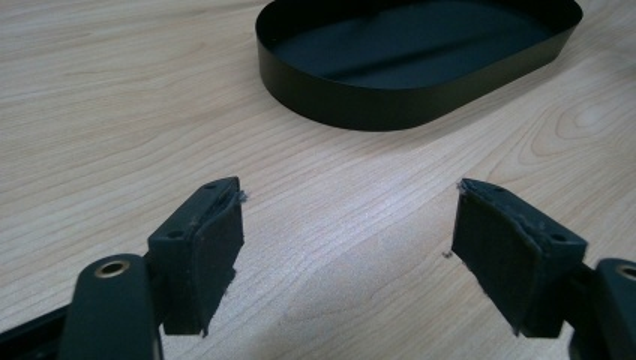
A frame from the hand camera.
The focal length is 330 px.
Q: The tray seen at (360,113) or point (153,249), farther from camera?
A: the tray seen at (360,113)
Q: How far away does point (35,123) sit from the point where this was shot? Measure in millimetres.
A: Its depth is about 191 millimetres.
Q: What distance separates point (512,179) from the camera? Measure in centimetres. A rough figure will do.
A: It's roughly 18 centimetres from the lens.
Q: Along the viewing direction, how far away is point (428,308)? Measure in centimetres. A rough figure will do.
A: Maybe 13 centimetres.
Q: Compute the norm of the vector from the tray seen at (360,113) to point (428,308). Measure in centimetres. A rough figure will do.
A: 11 centimetres
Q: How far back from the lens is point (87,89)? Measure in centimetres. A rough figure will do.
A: Its depth is about 21 centimetres.
